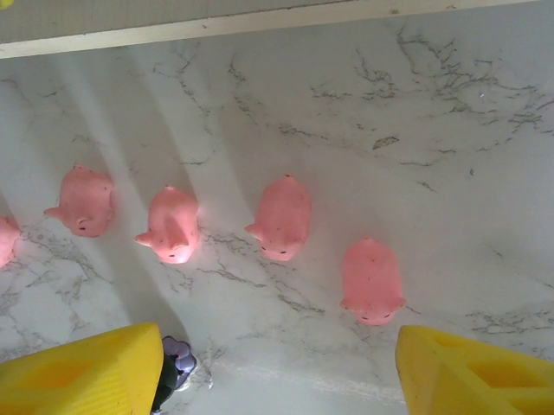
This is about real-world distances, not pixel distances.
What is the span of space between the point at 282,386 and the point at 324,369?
30mm

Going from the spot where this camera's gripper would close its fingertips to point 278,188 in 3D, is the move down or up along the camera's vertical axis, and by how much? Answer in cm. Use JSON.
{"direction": "up", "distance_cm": 4.8}

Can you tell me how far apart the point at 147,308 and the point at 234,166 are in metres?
0.116

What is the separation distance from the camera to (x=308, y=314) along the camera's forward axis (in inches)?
8.17

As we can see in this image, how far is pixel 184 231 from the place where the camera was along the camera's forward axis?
0.204 metres

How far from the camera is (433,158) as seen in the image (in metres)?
0.188

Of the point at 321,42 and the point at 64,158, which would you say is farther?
the point at 64,158

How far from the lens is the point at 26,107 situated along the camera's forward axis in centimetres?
25.7

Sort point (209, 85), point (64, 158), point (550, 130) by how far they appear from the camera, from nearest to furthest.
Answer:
point (550, 130) → point (209, 85) → point (64, 158)

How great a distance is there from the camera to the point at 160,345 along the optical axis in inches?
3.64

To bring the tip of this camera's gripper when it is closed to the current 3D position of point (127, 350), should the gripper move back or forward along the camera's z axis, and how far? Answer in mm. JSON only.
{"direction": "back", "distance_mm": 19}

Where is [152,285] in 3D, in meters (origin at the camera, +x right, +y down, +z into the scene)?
(-0.085, 0.052, 0.234)

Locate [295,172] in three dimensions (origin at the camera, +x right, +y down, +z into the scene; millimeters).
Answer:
(11, -23, 207)

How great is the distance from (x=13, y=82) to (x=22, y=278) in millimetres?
152

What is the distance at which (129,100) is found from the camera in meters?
0.234

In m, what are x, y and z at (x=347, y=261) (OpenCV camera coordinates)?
(0.038, 0.027, 0.182)

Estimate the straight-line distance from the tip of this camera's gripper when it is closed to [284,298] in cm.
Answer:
11.9

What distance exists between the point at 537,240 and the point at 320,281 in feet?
0.384

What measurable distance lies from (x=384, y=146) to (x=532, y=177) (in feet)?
0.252

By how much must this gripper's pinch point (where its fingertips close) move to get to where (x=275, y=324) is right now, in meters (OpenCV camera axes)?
(-0.001, 0.036, 0.120)

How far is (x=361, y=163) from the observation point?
7.77 inches

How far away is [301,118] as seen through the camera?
8.08 inches

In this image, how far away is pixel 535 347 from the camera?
0.584 feet

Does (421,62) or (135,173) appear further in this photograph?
(135,173)

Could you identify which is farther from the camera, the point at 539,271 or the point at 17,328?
the point at 17,328

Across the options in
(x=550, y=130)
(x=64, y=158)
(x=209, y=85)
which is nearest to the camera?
(x=550, y=130)

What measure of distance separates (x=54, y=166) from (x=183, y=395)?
7.50 inches
